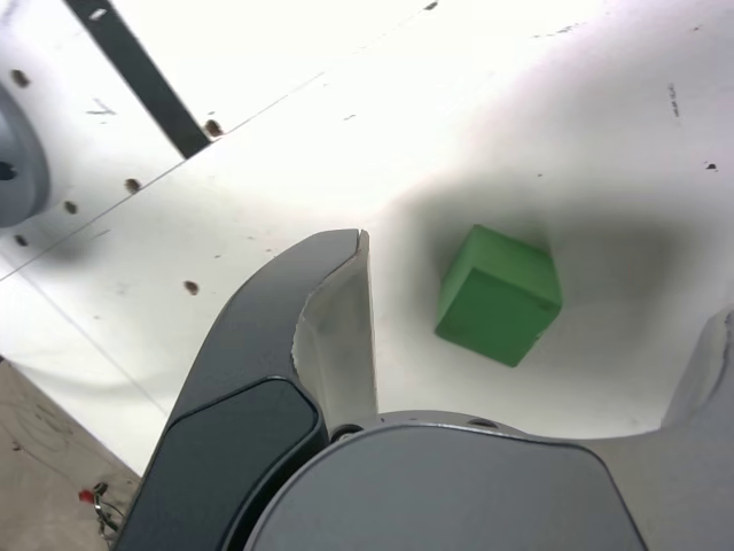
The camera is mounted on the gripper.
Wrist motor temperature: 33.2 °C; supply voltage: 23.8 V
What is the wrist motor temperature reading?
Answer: 33.2 °C
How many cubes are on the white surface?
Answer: There is one cube on the white surface.
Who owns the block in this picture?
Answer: I can't tell who owns it from the photo.
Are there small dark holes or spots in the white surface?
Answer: Yes, several small dark spots are visible on it.
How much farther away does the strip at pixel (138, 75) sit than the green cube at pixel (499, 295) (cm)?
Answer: 2.7 centimeters
